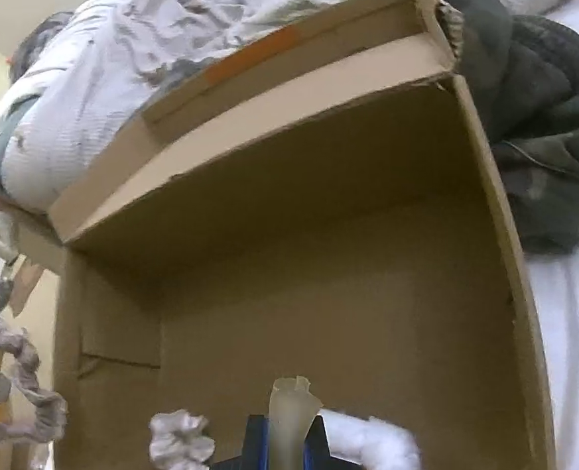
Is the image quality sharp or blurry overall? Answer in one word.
Blurry
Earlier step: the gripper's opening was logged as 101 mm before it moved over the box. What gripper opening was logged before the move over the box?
101 mm
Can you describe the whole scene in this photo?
An open cardboard box is seen from above, with a couple of crumpled or rolled whitish items near its lower edge. The tip of a gripper reaches in at the bottom of the view. Around the box are rumpled white and dark grey fabrics.
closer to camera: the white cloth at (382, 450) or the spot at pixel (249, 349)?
white cloth at (382, 450)
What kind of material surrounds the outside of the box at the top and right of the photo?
Rumpled fabric
